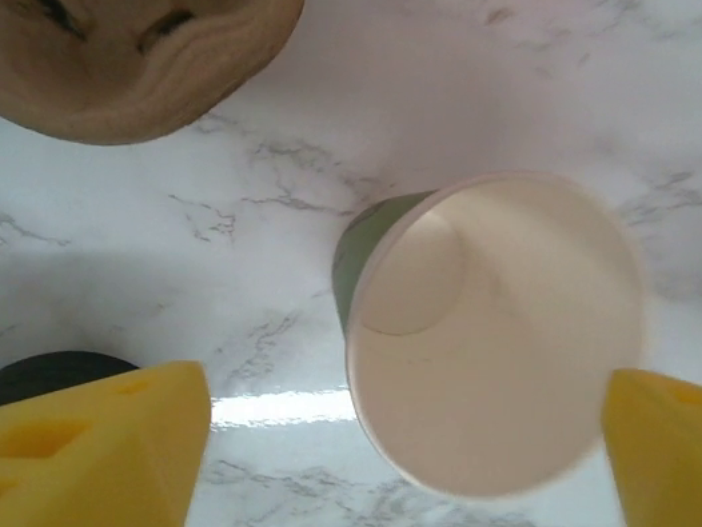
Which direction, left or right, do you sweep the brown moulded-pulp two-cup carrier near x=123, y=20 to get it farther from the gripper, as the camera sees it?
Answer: left
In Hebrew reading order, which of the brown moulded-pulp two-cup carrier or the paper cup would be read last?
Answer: the brown moulded-pulp two-cup carrier
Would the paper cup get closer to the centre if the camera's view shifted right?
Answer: yes
